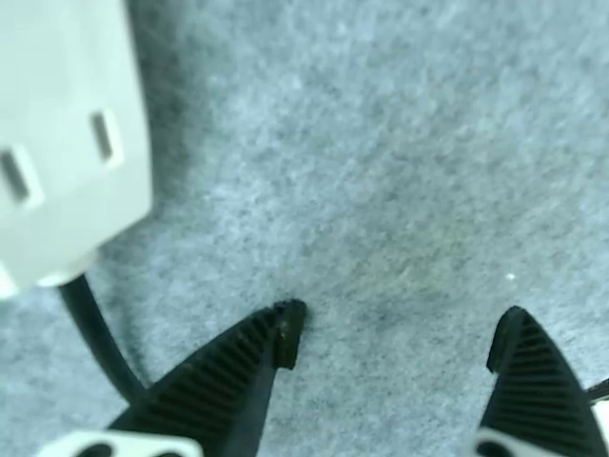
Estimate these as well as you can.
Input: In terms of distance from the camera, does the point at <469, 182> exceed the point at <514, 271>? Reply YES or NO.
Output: NO
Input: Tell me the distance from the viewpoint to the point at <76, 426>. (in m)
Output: 0.112 meters
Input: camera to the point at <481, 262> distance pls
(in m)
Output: 0.113 meters
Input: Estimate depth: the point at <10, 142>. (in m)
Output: 0.044 meters
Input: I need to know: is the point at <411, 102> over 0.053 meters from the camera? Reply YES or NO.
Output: YES
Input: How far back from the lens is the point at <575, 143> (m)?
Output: 0.096 meters
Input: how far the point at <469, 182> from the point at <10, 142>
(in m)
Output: 0.084 meters
